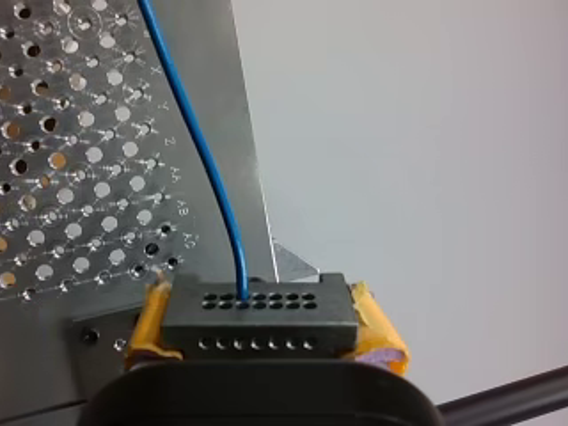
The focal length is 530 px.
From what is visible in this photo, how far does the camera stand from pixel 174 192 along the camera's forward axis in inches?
12.19

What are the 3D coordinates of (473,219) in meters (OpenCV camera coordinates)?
(0.138, 0.005, 0.401)

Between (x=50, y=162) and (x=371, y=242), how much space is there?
0.706 ft

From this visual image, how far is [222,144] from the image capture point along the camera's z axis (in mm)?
315

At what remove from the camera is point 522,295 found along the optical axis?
42.4 cm

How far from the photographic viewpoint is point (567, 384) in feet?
1.445

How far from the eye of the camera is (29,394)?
296 mm

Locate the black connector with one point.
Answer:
(260, 315)

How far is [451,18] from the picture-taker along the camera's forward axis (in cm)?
37.7

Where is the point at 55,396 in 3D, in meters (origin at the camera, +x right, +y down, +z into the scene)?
(-0.132, 0.106, 0.300)

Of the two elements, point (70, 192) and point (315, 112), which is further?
point (315, 112)

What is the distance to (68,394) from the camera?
0.302 meters

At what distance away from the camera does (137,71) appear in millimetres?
298

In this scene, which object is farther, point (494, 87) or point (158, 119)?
point (494, 87)

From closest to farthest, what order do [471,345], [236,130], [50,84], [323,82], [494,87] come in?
[50,84]
[236,130]
[323,82]
[494,87]
[471,345]

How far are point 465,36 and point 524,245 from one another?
16.1 cm

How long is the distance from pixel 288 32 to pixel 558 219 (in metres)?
0.251

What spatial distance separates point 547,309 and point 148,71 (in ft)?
1.149
